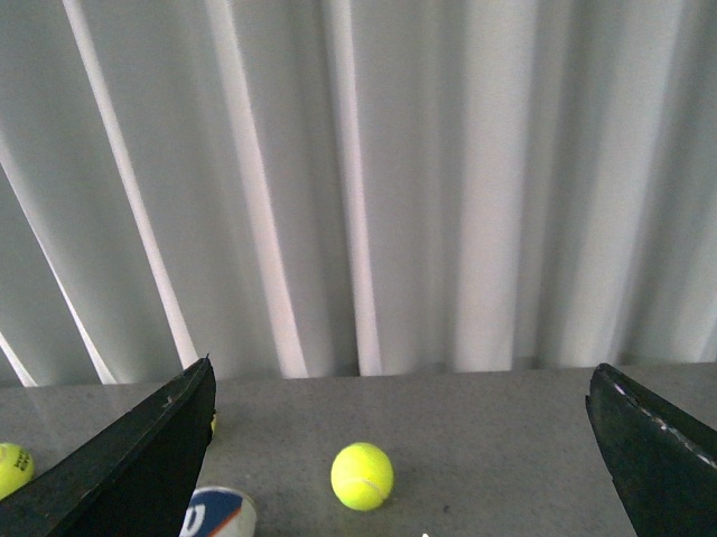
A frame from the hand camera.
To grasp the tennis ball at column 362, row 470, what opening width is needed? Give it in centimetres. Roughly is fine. 7 centimetres
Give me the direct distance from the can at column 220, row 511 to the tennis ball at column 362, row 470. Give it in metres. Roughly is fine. 0.14 metres
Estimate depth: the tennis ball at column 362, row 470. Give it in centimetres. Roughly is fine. 46 centimetres
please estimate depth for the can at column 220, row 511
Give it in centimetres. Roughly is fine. 42 centimetres
